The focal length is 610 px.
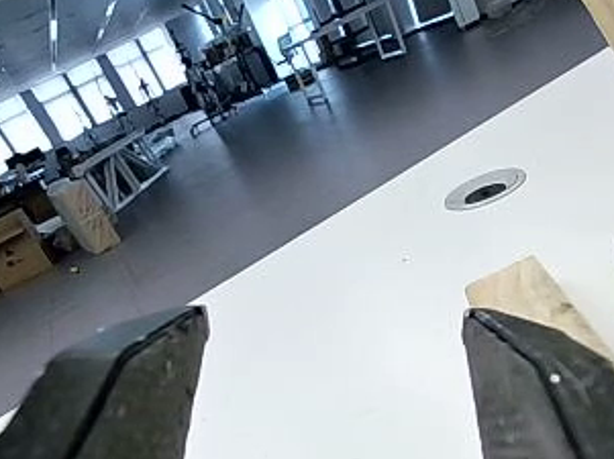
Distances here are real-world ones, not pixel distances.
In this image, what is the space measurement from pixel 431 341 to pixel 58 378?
0.790ft

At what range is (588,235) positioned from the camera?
316mm

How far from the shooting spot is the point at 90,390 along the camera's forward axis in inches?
2.72

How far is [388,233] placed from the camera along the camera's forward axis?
0.445m

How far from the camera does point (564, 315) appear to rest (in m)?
0.224

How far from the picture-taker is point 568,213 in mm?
351

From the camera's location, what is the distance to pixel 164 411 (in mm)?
82

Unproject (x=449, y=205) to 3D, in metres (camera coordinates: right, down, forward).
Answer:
(0.103, -0.017, 0.443)

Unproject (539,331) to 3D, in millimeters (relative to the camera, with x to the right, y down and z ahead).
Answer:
(31, 14, 79)

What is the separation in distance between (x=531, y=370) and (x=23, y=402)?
0.057 m

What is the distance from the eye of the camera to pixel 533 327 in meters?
0.081

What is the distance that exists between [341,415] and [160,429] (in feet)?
0.663

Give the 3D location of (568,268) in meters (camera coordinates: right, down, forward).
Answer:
(0.129, 0.019, 0.297)

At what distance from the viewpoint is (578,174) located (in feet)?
1.290

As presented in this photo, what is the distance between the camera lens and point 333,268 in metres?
0.434
